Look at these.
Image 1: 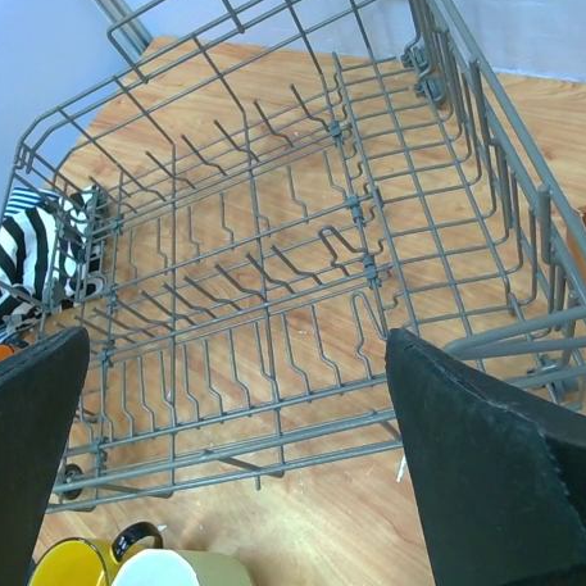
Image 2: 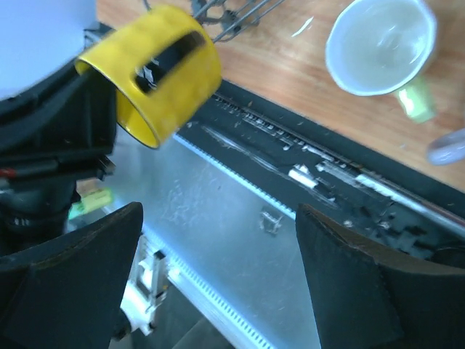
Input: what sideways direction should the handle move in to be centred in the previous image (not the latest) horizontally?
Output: right
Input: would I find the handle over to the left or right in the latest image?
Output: right
